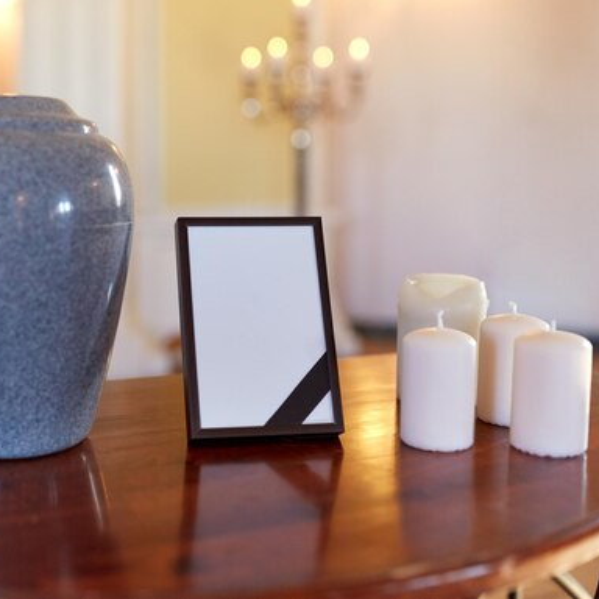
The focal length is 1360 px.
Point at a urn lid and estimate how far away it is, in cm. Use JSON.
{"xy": [8, 114], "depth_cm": 99.5}
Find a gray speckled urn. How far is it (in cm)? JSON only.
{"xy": [8, 270], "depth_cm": 95.6}
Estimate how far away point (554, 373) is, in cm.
100.2
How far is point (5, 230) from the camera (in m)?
0.949
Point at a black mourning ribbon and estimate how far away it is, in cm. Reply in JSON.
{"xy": [303, 396], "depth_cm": 106.0}
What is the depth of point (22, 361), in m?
0.982
